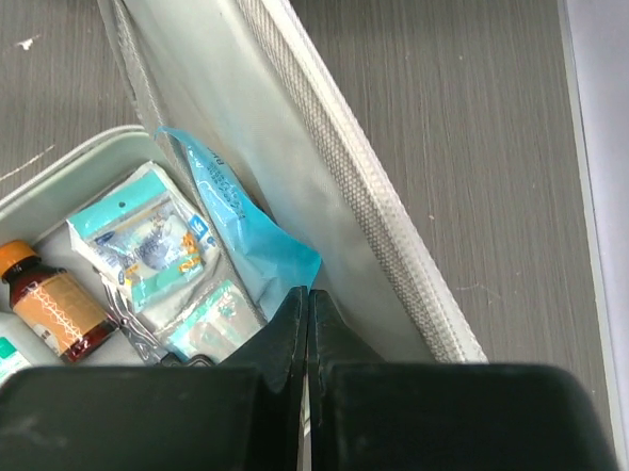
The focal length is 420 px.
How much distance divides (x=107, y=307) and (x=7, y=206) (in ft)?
0.360

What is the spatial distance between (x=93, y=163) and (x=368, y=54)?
1.014 feet

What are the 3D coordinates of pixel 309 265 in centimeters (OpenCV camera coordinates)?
(-0.2, 1.0, 14.2)

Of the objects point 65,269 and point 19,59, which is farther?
point 19,59

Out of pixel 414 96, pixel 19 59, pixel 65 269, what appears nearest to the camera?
pixel 65 269

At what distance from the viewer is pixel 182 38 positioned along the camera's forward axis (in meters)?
0.137

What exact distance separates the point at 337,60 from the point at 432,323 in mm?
413

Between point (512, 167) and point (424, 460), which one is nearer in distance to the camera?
point (424, 460)

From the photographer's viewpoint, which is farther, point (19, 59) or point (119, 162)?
point (19, 59)

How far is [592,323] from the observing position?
48.0cm

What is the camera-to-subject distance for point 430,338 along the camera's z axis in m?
0.098

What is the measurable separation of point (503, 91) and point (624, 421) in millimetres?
408

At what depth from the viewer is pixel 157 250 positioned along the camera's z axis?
0.331 m

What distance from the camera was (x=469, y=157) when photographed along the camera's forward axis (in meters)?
0.475

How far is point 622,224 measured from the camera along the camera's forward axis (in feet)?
1.608

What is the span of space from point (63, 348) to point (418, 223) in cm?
33.9

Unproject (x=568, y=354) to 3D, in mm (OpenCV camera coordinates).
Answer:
(287, 134, 464)

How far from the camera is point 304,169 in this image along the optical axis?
0.114 meters

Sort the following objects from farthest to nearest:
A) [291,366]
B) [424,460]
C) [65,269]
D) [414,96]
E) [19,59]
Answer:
[414,96] > [19,59] > [65,269] > [291,366] > [424,460]

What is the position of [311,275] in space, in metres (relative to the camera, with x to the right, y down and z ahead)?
(-0.001, 0.014, 0.142)

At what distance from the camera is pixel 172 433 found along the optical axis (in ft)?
0.101

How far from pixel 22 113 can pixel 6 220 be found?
0.439 feet

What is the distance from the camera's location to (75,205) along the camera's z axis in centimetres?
33.9
